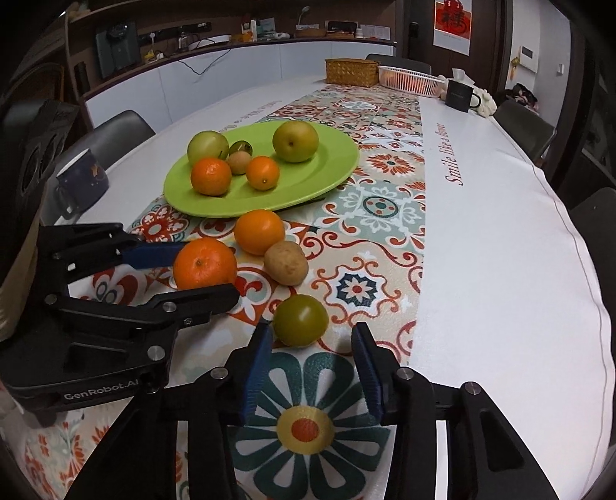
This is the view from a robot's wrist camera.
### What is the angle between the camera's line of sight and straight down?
about 41°

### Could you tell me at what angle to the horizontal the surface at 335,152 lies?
about 19°

